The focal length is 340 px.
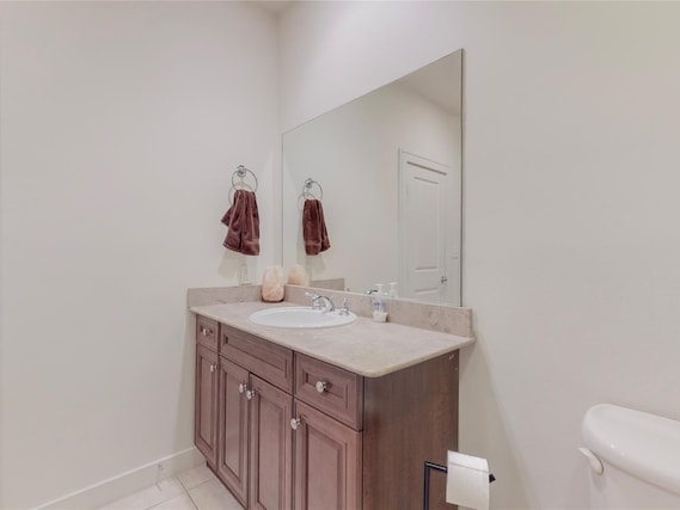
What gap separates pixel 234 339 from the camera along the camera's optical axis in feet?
5.08

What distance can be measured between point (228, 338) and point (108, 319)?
2.03ft

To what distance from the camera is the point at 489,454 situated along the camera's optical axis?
128cm

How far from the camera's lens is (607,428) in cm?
89

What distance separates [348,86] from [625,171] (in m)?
1.30

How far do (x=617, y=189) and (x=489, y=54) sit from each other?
65cm

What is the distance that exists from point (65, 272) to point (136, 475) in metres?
1.09

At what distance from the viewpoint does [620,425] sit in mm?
898

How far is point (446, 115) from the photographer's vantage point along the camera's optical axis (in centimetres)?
140

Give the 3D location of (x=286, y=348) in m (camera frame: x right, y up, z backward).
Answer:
(-0.20, -0.34, -1.25)

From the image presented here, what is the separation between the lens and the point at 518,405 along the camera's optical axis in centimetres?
121

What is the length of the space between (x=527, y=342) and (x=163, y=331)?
1703mm

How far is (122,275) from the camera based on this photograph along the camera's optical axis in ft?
5.45

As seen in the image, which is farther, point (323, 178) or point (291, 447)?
point (323, 178)

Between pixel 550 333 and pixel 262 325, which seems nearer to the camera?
pixel 550 333

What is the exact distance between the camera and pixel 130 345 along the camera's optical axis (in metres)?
1.69

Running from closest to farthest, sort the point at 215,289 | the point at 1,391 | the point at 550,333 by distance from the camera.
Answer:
the point at 550,333 → the point at 1,391 → the point at 215,289

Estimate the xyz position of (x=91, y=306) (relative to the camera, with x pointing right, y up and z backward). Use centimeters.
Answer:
(-119, -25, -158)

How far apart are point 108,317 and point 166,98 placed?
119 centimetres

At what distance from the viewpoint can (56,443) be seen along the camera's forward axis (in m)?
1.49

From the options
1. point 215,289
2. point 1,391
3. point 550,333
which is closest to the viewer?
point 550,333

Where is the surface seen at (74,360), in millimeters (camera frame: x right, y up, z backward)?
(-1244, -492, -1536)

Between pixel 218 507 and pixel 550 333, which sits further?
pixel 218 507
